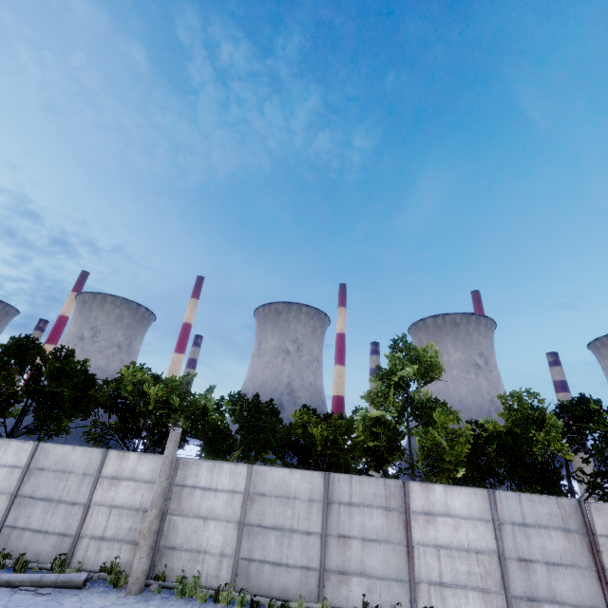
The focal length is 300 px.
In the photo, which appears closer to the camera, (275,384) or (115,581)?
(115,581)

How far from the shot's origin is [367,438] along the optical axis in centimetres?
1418

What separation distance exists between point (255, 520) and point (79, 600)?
5.16m

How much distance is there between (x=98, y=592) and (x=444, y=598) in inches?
418

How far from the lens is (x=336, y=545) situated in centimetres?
1037

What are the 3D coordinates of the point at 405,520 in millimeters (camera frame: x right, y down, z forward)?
(3528, 7537, 10602)

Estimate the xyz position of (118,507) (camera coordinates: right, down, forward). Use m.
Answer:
(-6.86, 7.53, 11.23)

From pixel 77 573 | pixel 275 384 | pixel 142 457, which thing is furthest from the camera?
pixel 275 384

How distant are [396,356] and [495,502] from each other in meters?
6.92

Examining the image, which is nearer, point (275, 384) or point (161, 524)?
point (161, 524)

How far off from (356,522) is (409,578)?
7.10 ft

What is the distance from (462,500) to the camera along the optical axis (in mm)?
10750

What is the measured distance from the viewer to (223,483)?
447 inches

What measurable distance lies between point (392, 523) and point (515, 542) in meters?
3.94

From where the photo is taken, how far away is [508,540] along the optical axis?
33.1 feet

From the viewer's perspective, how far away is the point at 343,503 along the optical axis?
431 inches

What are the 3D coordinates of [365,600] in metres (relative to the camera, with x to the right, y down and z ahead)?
(1.94, 9.41, 9.64)

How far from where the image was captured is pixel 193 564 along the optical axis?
33.8 ft

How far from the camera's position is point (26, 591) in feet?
28.9

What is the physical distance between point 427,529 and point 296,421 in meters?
6.65

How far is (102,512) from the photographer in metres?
11.2

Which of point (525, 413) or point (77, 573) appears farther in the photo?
point (525, 413)

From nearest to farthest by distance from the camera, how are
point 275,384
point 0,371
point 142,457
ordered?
point 142,457, point 0,371, point 275,384
